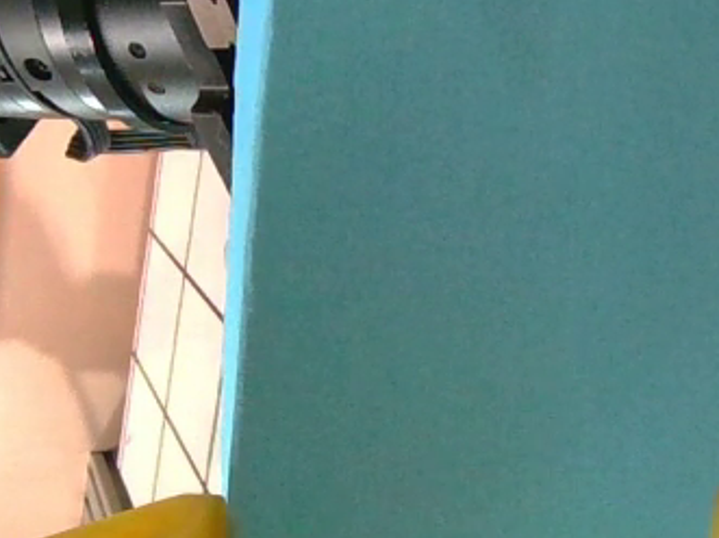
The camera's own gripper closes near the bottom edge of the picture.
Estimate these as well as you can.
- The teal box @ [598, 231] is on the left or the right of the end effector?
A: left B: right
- B: right
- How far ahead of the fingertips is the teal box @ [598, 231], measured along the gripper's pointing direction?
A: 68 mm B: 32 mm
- B: 32 mm
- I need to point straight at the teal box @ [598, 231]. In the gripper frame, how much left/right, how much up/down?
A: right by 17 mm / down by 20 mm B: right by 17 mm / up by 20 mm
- B: right by 17 mm / up by 20 mm
